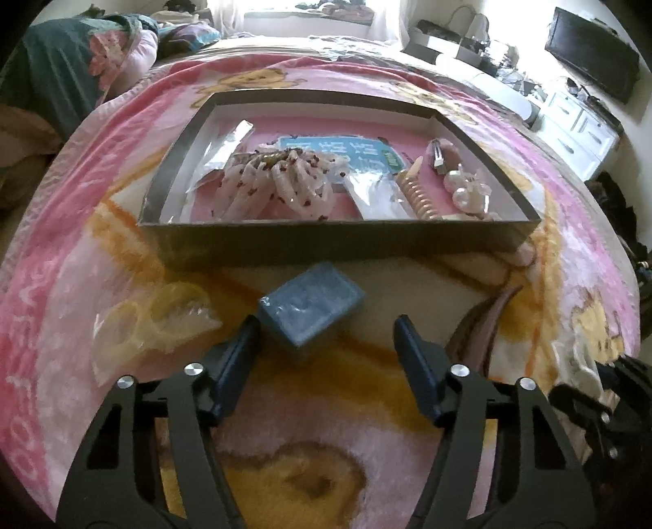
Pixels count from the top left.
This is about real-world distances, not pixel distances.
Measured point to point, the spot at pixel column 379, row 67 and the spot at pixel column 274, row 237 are 64cm apart.
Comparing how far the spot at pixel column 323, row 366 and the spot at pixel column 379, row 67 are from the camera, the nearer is the spot at pixel column 323, row 366.
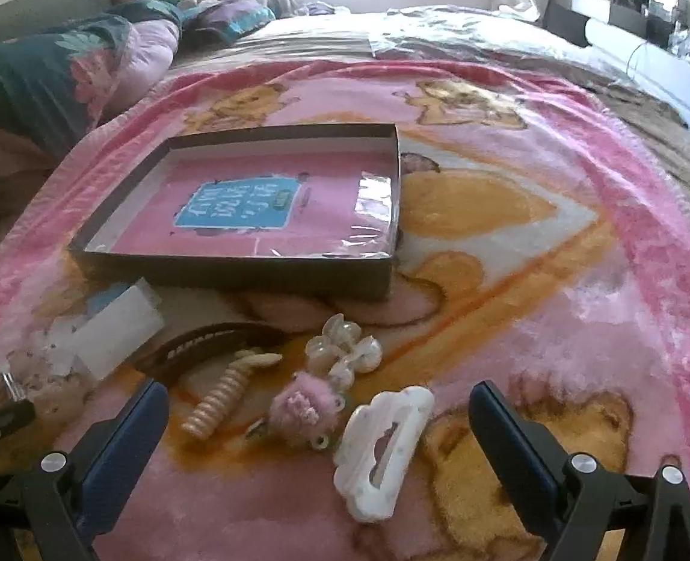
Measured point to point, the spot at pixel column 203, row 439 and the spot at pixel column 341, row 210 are 23cm apart.
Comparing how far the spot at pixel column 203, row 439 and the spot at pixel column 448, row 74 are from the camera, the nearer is the spot at pixel column 203, row 439.
